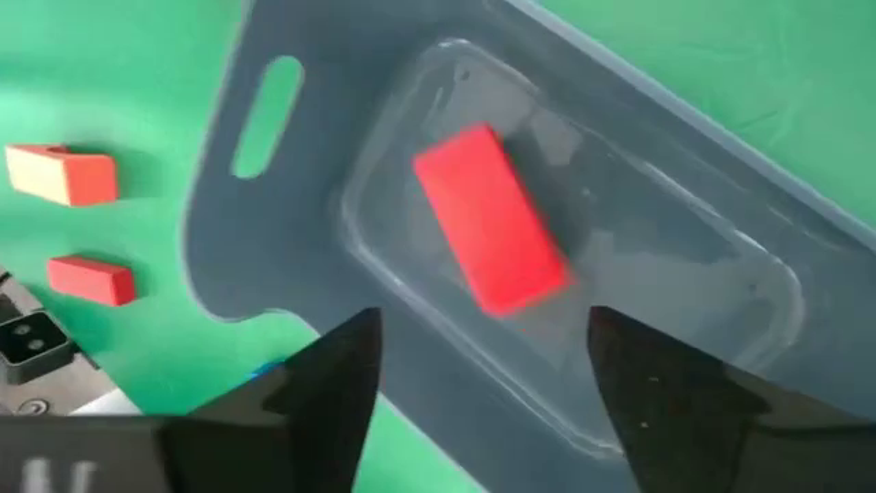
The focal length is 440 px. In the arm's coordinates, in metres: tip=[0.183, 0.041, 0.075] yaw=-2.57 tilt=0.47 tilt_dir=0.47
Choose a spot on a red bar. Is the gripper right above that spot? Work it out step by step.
Red bar: at (490, 237)
Spot straight below the gripper: (532, 264)
Error right in the picture ≈ -0.015 m
Error up in the picture ≈ 0.008 m
Picture right, in the arm's axes = (cos(yaw), sin(yaw)) = (cos(-2.57), sin(-2.57)) = (-0.841, -0.541)
Picture up, in the arm's axes = (-sin(yaw), cos(yaw)) = (0.541, -0.841)
Move = error right × picture right + error up × picture up = -0.015 × (-0.841, -0.541) + 0.008 × (0.541, -0.841) = (0.017, 0.001) m
Goal = tip + move = (0.183, 0.041) + (0.017, 0.001) = (0.200, 0.042) m
Distance to move = √(0.017² + 0.001²) = 0.017 m
Lined up (within 0.02 m)? 0.017 < 0.02, so yes
